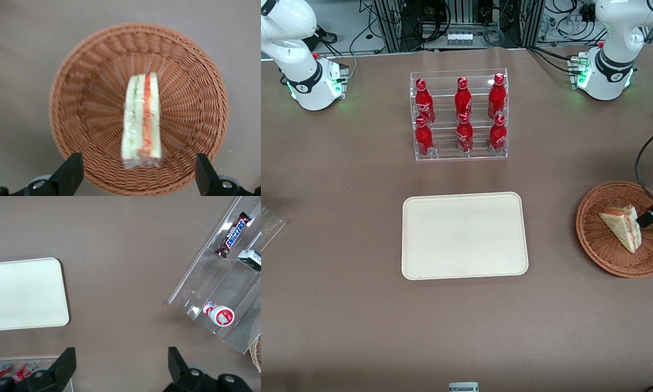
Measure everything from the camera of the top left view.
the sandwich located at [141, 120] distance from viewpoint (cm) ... 26.0
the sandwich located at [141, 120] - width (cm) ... 5.1
